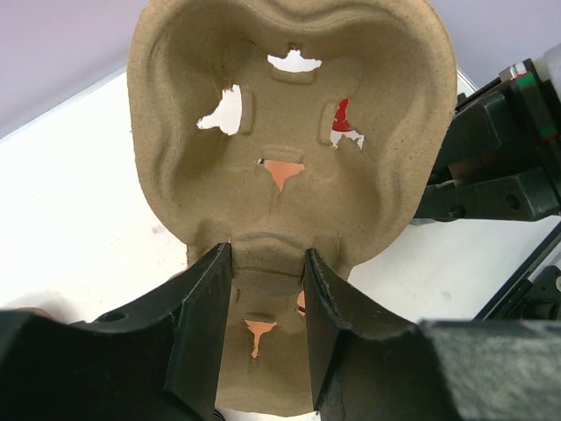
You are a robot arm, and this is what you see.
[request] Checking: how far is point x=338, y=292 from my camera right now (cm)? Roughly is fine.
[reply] About 9 cm
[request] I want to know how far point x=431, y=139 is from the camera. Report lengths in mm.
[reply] About 114 mm
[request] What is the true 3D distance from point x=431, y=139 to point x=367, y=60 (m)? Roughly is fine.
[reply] About 0.04 m
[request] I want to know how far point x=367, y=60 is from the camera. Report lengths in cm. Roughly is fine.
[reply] About 12 cm
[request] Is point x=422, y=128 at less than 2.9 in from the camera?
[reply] No
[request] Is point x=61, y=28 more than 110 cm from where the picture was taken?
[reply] No
